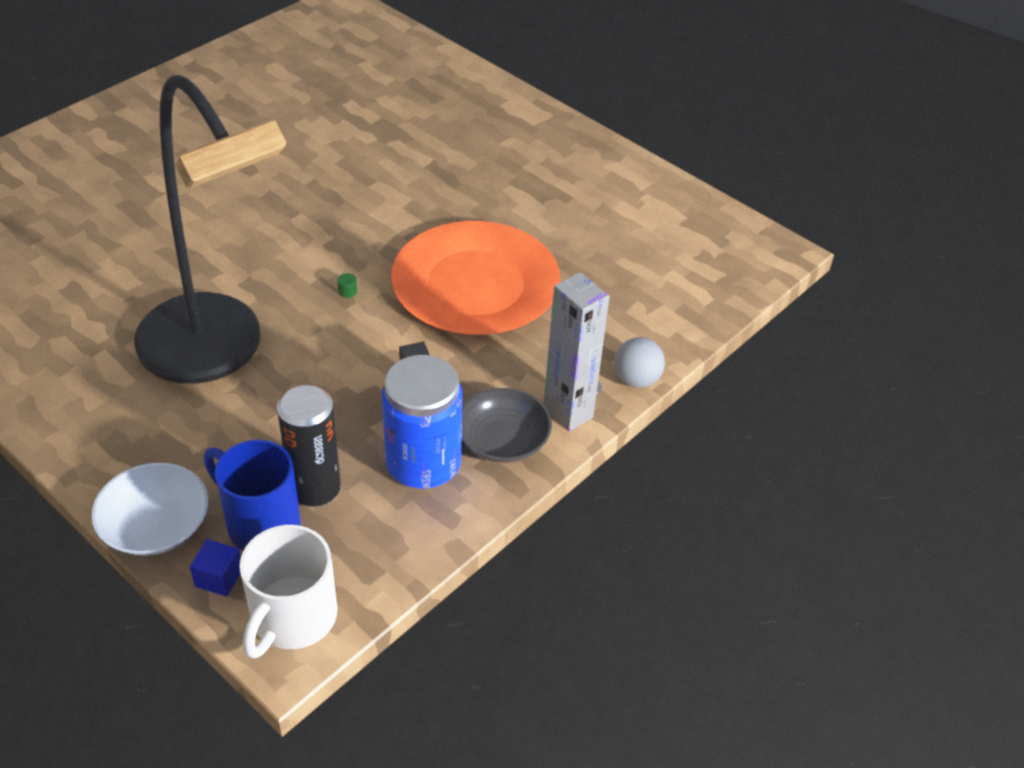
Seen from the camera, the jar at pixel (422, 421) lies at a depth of 1.19 meters.
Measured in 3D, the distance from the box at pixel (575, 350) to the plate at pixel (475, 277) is 0.29 meters.
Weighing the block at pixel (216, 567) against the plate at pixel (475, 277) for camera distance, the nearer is the block.
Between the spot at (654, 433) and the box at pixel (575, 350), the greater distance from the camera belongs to the spot at (654, 433).
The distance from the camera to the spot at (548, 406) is 1.34 meters.
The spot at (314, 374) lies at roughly 1.37 meters from the camera.
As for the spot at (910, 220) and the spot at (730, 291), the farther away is the spot at (910, 220).
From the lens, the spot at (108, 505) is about 1.21 meters away.
